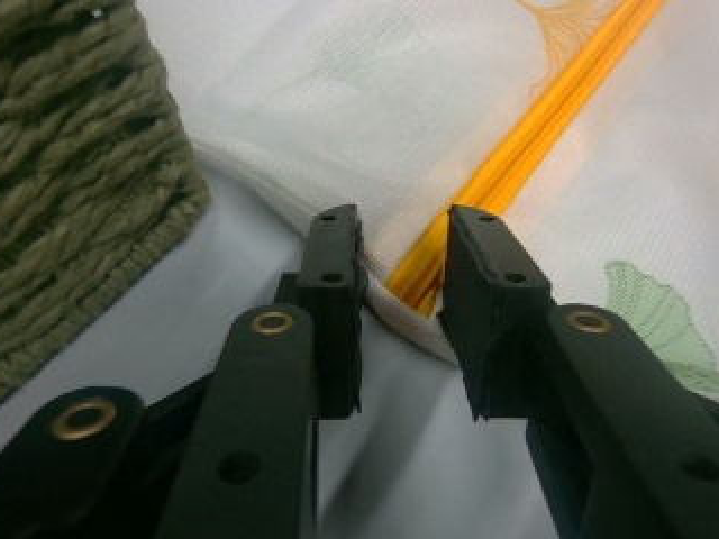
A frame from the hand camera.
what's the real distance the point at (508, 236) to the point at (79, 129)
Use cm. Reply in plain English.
The direct distance between the point at (508, 236) and the point at (79, 129) works out to 7.3cm.
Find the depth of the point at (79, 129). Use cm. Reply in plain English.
Relative to the camera, the point at (79, 129) sits at a depth of 7.5cm.
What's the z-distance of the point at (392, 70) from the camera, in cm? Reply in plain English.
The camera is separated from the point at (392, 70) by 13.9cm.
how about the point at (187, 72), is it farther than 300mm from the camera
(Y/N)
N
